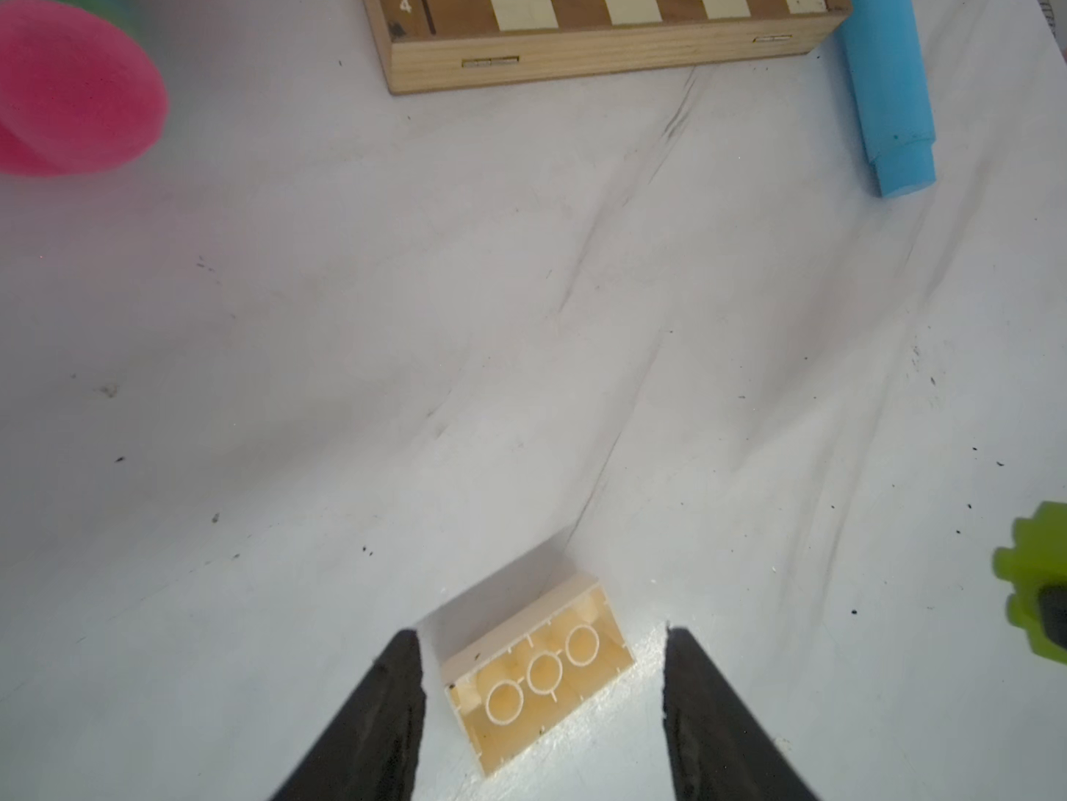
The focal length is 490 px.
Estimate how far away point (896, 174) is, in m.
0.271
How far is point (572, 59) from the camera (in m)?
0.219
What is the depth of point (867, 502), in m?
0.253
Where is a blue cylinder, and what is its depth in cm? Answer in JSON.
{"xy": [877, 30], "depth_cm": 26.4}
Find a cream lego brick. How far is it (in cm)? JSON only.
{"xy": [519, 680], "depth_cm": 16.9}
